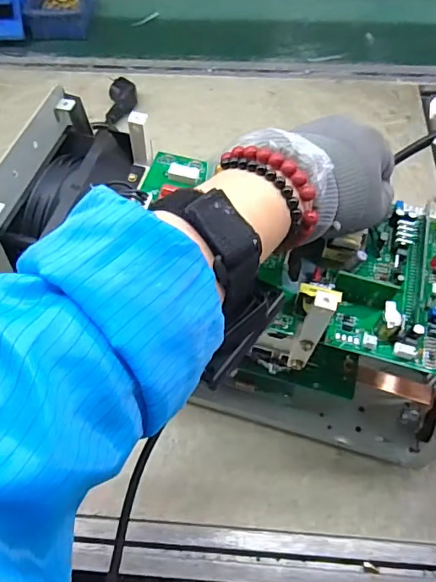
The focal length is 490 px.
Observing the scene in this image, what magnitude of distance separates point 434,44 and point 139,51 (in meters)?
0.477

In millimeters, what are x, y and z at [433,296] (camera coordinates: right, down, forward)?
(143, 3, 330)

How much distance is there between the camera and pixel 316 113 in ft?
2.239

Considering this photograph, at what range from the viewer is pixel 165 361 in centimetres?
18.9

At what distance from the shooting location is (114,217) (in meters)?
0.186

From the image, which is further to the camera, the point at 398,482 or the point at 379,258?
the point at 398,482

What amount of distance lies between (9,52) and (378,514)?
0.818 m

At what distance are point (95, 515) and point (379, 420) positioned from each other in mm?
268

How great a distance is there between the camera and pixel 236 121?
27.16 inches

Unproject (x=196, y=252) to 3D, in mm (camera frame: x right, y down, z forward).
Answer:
(-9, -16, 197)

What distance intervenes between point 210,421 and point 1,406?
35.1 centimetres

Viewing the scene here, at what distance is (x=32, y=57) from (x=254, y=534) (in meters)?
0.743

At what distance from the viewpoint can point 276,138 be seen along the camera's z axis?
262mm

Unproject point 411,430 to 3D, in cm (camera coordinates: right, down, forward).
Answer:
(17.4, 12.4, 45.2)

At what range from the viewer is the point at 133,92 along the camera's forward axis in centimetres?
67.8

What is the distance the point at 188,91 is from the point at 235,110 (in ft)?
0.257

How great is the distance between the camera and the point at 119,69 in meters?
0.732

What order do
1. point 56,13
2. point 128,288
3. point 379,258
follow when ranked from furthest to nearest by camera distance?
point 56,13 > point 379,258 > point 128,288

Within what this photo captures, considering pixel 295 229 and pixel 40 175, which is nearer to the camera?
pixel 295 229

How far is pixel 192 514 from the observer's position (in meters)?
0.436

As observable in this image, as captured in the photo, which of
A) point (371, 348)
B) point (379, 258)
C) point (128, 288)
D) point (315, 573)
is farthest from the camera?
point (315, 573)

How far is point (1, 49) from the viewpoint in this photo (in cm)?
76.7
